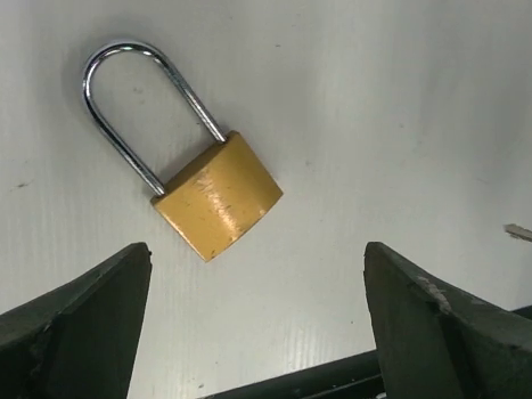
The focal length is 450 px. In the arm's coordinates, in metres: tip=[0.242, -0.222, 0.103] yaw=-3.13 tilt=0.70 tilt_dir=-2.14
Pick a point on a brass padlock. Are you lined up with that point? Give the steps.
Brass padlock: pixel (219, 197)
Spot straight below the gripper: (189, 190)
Error right in the image ≈ 0.015 m
Error up in the image ≈ -0.005 m
Image right, in the arm's axes = (cos(yaw), sin(yaw)) = (cos(-3.13), sin(-3.13)) = (-1.000, -0.012)
Image up, in the arm's axes = (-sin(yaw), cos(yaw)) = (0.012, -1.000)
Move = error right * image right + error up * image up = 0.015 * (-1.000, -0.012) + (-0.005) * (0.012, -1.000) = (-0.015, 0.005) m
Target = tip + move = (0.242, -0.222) + (-0.015, 0.005) = (0.227, -0.217) m
Distance to move = sqrt((-0.015)^2 + 0.005^2) = 0.016 m
Lined up (within 0.02 m)? 0.016 < 0.02, so yes
